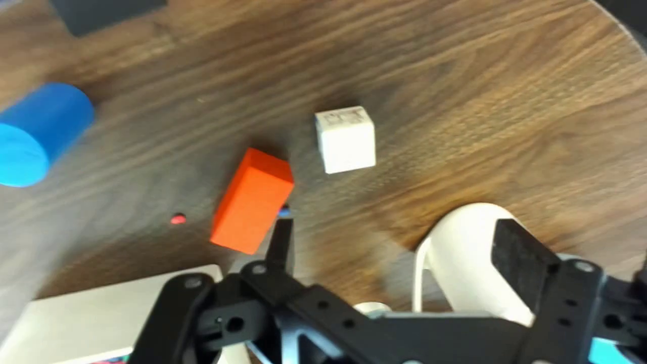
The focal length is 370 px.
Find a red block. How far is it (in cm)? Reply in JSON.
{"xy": [252, 201], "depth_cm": 22.8}
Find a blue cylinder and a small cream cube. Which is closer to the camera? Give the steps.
Blue cylinder: pixel (45, 132), depth ~ 16.4 cm
Small cream cube: pixel (348, 141), depth ~ 22.1 cm
Comparison: 16.4 < 22.1
Closer to the camera: blue cylinder
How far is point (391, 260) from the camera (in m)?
0.324
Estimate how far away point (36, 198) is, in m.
0.232
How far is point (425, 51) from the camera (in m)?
0.231
